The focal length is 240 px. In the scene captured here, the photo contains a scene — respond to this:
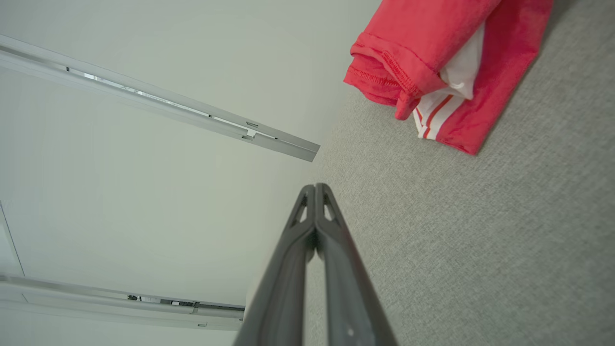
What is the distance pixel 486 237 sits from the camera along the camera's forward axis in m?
0.139

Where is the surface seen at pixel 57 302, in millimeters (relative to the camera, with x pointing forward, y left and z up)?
(969, 1093, -574)

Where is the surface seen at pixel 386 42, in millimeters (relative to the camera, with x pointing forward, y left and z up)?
(195, -65, 107)

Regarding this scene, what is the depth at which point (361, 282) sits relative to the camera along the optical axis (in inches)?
2.39

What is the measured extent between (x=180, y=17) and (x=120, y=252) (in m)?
0.988

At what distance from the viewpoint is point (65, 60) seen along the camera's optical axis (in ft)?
1.910

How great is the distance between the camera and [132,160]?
30.74 inches

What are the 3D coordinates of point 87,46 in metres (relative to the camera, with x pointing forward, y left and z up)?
(0.591, 0.576, 0.326)

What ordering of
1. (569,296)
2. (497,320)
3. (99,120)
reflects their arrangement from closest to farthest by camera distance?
(569,296) < (497,320) < (99,120)

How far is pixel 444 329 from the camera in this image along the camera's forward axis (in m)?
0.148

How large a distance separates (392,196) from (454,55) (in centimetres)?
12.0

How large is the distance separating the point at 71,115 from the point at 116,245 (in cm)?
58.7

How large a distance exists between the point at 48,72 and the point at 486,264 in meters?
0.949

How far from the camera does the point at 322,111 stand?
751mm

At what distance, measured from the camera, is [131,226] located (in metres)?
0.937

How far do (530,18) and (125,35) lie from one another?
796mm

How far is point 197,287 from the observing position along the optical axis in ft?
3.914

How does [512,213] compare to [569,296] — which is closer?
[569,296]

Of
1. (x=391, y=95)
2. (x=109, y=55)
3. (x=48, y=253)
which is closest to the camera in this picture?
(x=391, y=95)

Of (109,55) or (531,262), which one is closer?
(531,262)

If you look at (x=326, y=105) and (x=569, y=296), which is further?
(x=326, y=105)

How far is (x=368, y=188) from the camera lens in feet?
0.838

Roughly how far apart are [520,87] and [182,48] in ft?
2.360
